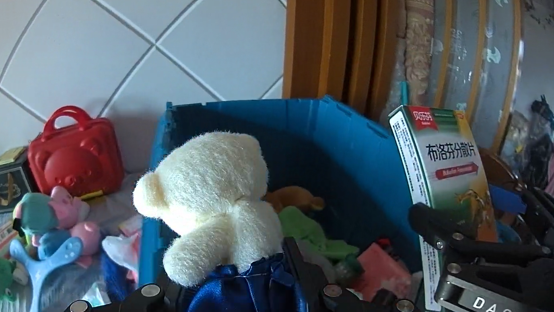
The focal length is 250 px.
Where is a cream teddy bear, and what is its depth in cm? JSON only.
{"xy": [207, 189], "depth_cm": 8.7}
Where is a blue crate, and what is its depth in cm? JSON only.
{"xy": [317, 145], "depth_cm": 63.0}
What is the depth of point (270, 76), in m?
0.861
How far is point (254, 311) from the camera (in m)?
0.074
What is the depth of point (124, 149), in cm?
80.8
